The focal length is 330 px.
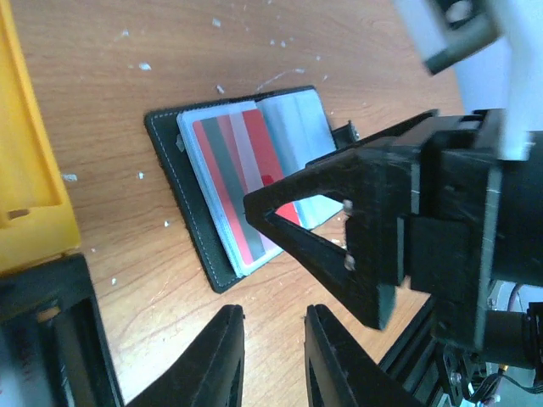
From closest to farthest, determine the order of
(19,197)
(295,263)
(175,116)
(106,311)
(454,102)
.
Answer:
(19,197) → (106,311) → (175,116) → (295,263) → (454,102)

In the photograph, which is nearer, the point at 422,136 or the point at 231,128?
the point at 422,136

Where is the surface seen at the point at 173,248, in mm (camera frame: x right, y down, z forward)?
(-49, 23, 172)

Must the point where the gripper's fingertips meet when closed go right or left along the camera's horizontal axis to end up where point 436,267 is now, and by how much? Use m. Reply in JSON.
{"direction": "right", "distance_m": 0.049}

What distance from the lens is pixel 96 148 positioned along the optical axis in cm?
15.3

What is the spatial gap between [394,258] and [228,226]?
10.1 cm

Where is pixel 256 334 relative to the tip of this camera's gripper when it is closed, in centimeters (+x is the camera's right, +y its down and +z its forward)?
(-0.9, 4.4, 10.5)

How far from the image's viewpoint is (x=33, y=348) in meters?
0.10

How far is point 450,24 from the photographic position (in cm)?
10.2

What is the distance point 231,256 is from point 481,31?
145mm

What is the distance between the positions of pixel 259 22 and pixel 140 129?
0.14 meters

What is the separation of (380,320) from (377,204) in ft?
0.14

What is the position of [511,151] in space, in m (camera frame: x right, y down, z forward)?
(0.070, -0.015, 0.094)

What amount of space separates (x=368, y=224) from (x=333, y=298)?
16.6 cm

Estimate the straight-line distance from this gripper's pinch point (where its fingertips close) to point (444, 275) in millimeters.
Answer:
53

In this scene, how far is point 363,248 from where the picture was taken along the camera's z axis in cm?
11.0

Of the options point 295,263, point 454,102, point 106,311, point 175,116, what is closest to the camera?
point 106,311

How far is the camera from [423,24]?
0.11 metres

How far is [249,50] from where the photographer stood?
233 mm

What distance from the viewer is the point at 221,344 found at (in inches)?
2.76

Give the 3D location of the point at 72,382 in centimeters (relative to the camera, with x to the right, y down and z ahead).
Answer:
(-6.0, 5.4, 10.0)

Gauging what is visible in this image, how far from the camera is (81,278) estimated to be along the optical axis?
0.357 ft

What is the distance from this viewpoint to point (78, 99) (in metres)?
0.15

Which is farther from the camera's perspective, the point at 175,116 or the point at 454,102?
the point at 454,102

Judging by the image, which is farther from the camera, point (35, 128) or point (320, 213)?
point (320, 213)

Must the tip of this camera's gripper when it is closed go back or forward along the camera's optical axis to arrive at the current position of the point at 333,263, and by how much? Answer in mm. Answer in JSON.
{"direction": "forward", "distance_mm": 38}
